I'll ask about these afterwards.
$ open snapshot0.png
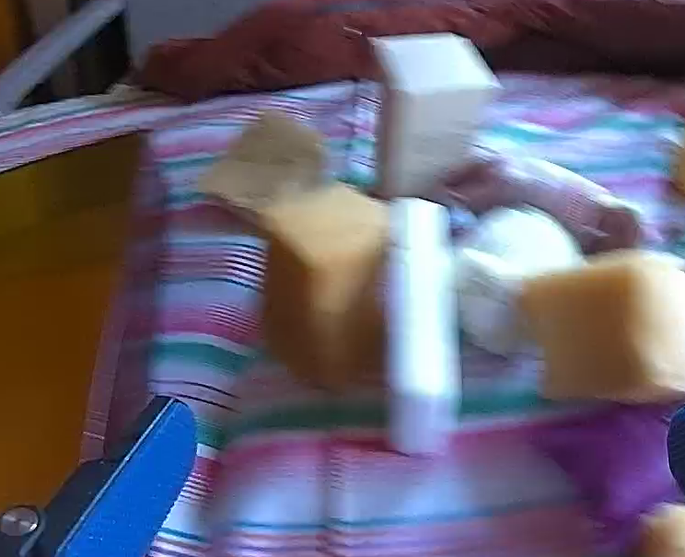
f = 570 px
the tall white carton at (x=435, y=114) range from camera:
11 inches
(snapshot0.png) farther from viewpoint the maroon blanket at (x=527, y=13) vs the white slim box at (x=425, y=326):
The maroon blanket
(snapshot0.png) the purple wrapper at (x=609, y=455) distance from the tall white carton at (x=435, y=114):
7 inches
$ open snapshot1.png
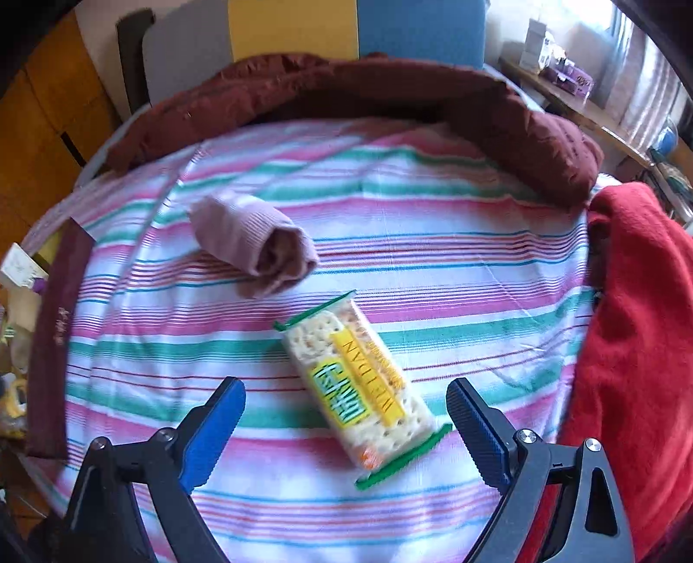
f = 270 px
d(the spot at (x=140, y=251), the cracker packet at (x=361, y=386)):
9 inches
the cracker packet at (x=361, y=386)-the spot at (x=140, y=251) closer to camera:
The cracker packet at (x=361, y=386)
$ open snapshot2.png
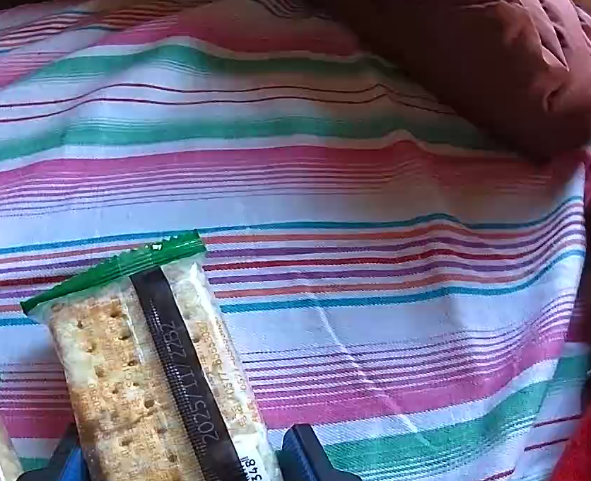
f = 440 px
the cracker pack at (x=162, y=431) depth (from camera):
4 inches
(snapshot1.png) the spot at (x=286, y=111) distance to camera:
11 inches
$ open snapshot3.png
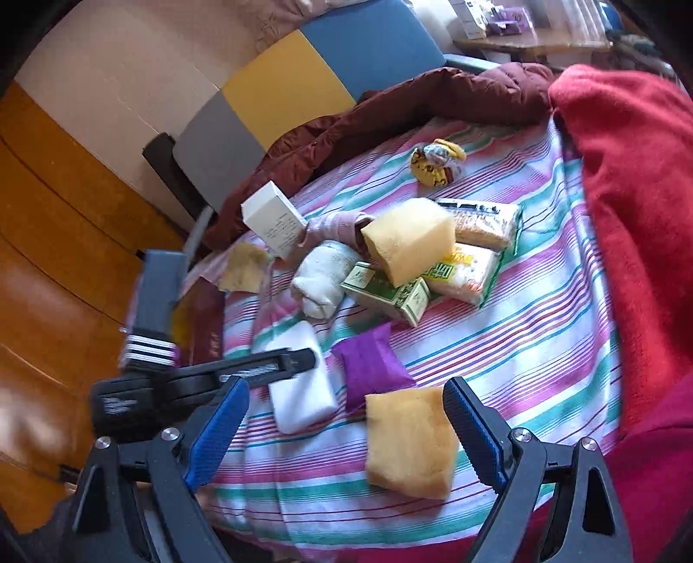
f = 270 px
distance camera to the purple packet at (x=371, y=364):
7 inches
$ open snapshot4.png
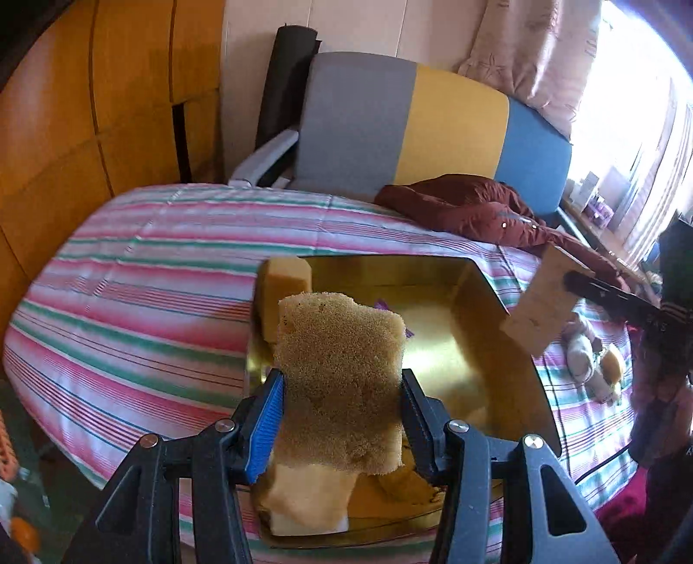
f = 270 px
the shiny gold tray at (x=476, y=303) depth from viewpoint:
13 inches
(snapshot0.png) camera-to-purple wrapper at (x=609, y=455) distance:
7 inches
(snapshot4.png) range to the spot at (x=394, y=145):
32 inches
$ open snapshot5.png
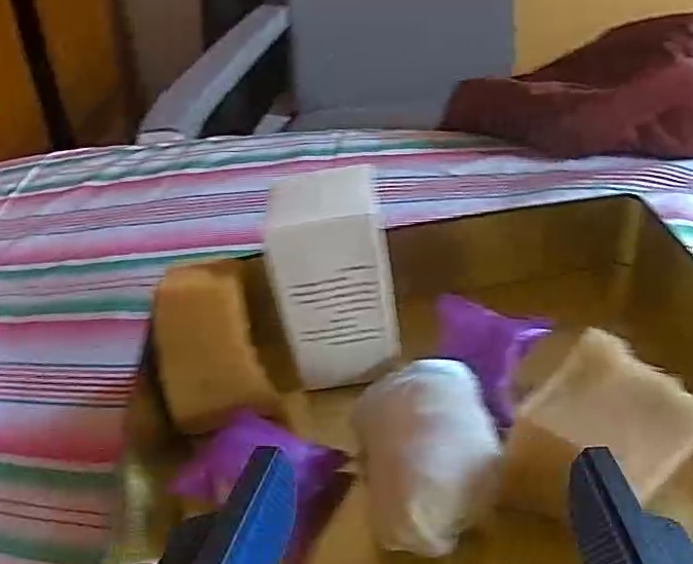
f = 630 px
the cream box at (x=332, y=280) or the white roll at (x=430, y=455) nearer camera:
The white roll
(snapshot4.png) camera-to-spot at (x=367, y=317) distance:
5 inches
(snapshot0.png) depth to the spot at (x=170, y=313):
12 inches
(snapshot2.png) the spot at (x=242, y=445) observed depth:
4 inches
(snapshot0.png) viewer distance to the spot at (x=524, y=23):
17 inches
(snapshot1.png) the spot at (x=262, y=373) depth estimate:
6 inches
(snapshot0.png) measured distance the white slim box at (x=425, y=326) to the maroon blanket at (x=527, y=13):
14 inches
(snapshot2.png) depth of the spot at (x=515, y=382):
5 inches
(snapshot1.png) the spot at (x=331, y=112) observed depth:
11 inches
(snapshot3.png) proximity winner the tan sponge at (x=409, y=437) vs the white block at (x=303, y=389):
The tan sponge
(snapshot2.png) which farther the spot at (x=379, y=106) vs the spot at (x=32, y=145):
The spot at (x=379, y=106)
